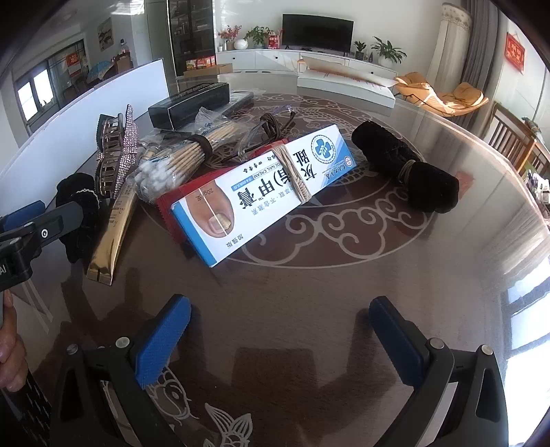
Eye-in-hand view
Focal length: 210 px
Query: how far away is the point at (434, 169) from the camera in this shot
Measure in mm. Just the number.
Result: 137
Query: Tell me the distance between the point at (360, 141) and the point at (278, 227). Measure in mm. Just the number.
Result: 117
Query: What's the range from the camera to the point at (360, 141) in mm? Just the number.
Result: 175
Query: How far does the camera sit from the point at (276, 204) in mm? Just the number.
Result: 126
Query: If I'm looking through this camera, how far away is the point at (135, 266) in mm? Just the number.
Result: 122
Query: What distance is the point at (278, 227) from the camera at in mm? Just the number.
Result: 144
